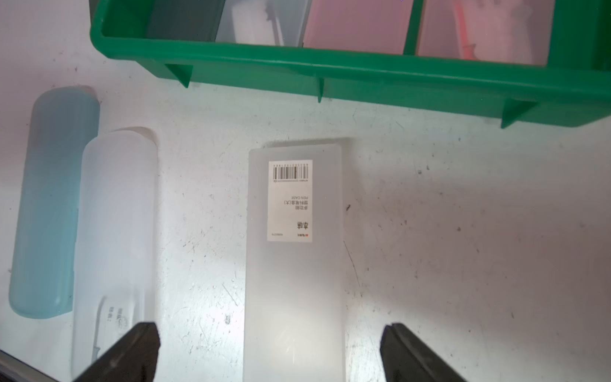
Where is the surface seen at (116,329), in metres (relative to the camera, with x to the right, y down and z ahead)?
(-0.166, 0.113, 0.198)

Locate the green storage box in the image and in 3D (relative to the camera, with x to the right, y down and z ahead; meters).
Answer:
(354, 67), at (0.027, -0.067, 0.153)

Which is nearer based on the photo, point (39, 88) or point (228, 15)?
point (228, 15)

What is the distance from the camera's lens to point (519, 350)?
0.584ft

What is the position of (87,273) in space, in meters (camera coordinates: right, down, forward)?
(-0.206, 0.073, 0.210)

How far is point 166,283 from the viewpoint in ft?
0.669

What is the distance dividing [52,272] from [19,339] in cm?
7.9

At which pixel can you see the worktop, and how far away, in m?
(469, 243), 0.190 m

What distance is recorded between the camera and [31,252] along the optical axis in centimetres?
20.9

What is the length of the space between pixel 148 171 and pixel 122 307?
0.380ft

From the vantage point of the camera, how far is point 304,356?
172 millimetres

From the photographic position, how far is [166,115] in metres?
0.229

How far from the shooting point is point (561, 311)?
0.180 metres

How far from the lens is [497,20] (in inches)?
7.53

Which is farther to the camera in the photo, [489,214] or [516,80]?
[489,214]

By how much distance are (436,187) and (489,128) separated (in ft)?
0.179

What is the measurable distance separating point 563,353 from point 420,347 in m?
0.169

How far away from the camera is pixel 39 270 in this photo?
0.670ft

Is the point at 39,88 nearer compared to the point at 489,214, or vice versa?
the point at 489,214
